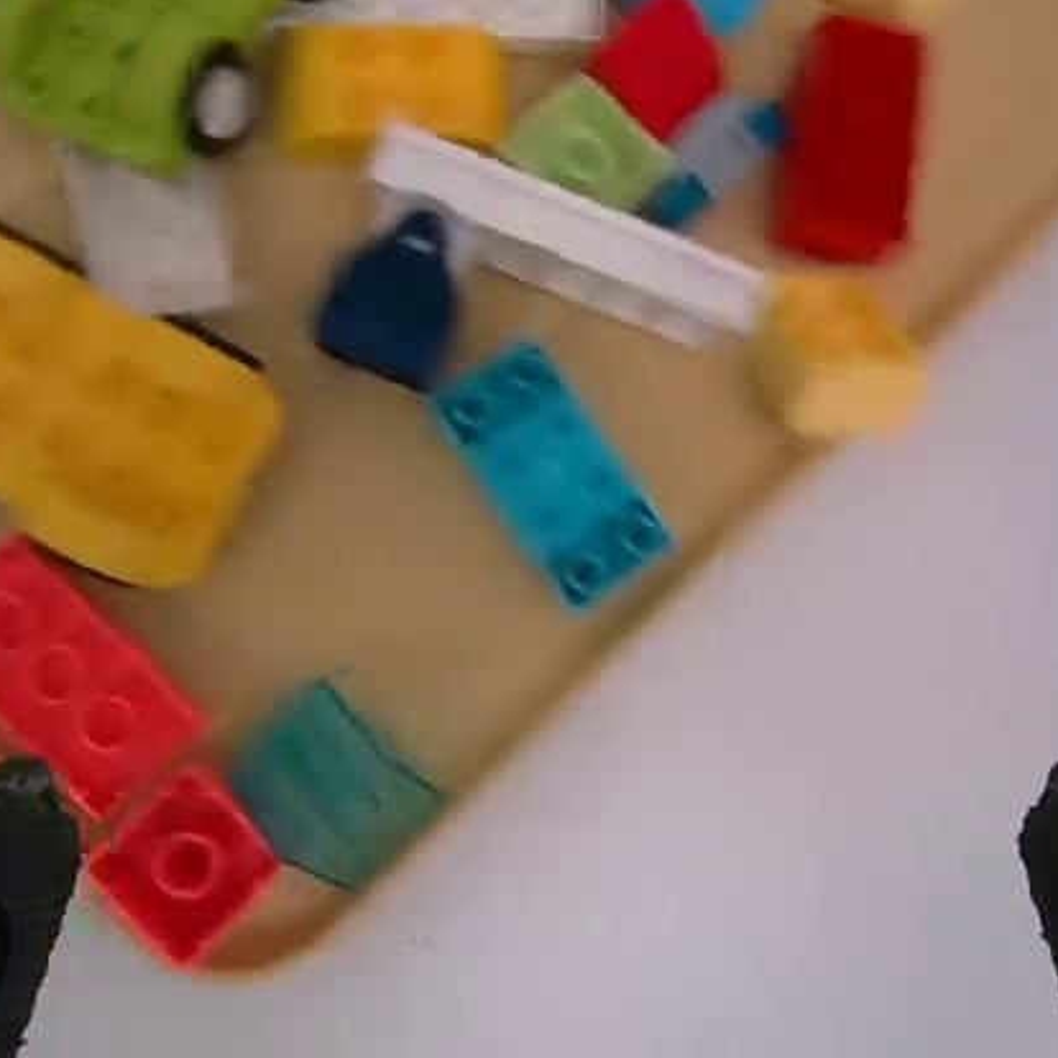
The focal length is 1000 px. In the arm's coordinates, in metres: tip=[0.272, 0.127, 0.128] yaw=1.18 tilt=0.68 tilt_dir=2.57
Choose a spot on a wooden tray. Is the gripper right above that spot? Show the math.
Wooden tray: at (443, 627)
Spot straight below the gripper: (453, 725)
Error right in the image ~ -0.003 m
Error up in the image ~ 0.025 m
Image right, in the arm's axes = (cos(yaw), sin(yaw)) = (cos(1.18), sin(1.18)) = (0.381, 0.925)
Image up, in the arm's axes = (-sin(yaw), cos(yaw)) = (-0.925, 0.381)
Move = error right * image right + error up * image up = -0.003 * (0.381, 0.925) + 0.025 * (-0.925, 0.381) = (-0.024, 0.007) m
Goal = tip + move = (0.272, 0.127) + (-0.024, 0.007) = (0.248, 0.134) m
Length of the move = sqrt((-0.024)**2 + 0.007**2) = 0.025 m
Lined up (within 0.02 m)? 0.025 >= 0.02, so no
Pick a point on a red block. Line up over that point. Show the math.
Red block: at (57, 675)
Spot straight below the gripper: (453, 725)
Error right in the image ~ -0.091 m
Error up in the image ~ 0.012 m
Image right, in the arm's axes = (cos(yaw), sin(yaw)) = (cos(1.18), sin(1.18)) = (0.381, 0.925)
Image up, in the arm's axes = (-sin(yaw), cos(yaw)) = (-0.925, 0.381)
Move = error right * image right + error up * image up = -0.091 * (0.381, 0.925) + 0.012 * (-0.925, 0.381) = (-0.046, -0.080) m
Goal = tip + move = (0.272, 0.127) + (-0.046, -0.080) = (0.226, 0.047) m
Length of the move = sqrt((-0.046)**2 + (-0.080)**2) = 0.092 m
Lined up already (within 0.02 m)? 0.092 >= 0.02, so no
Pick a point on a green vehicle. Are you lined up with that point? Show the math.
Green vehicle: at (164, 26)
Spot straight below the gripper: (453, 725)
Error right in the image ~ -0.071 m
Error up in the image ~ 0.160 m
Image right, in the arm's axes = (cos(yaw), sin(yaw)) = (cos(1.18), sin(1.18)) = (0.381, 0.925)
Image up, in the arm's axes = (-sin(yaw), cos(yaw)) = (-0.925, 0.381)
Move = error right * image right + error up * image up = -0.071 * (0.381, 0.925) + 0.160 * (-0.925, 0.381) = (-0.175, -0.005) m
Goal = tip + move = (0.272, 0.127) + (-0.175, -0.005) = (0.097, 0.122) m
Length of the move = sqrt((-0.175)**2 + (-0.005)**2) = 0.175 m
Lined up (within 0.02 m)? 0.175 >= 0.02, so no
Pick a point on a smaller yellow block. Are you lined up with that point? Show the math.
Smaller yellow block: at (384, 85)
Spot straight below the gripper: (453, 725)
Error right in the image ~ -0.022 m
Error up in the image ~ 0.160 m
Image right, in the arm's axes = (cos(yaw), sin(yaw)) = (cos(1.18), sin(1.18)) = (0.381, 0.925)
Image up, in the arm's axes = (-sin(yaw), cos(yaw)) = (-0.925, 0.381)
Move = error right * image right + error up * image up = -0.022 * (0.381, 0.925) + 0.160 * (-0.925, 0.381) = (-0.156, 0.041) m
Goal = tip + move = (0.272, 0.127) + (-0.156, 0.041) = (0.116, 0.168) m
Length of the move = sqrt((-0.156)**2 + 0.041**2) = 0.161 m
Lined up (within 0.02 m)? 0.161 >= 0.02, so no
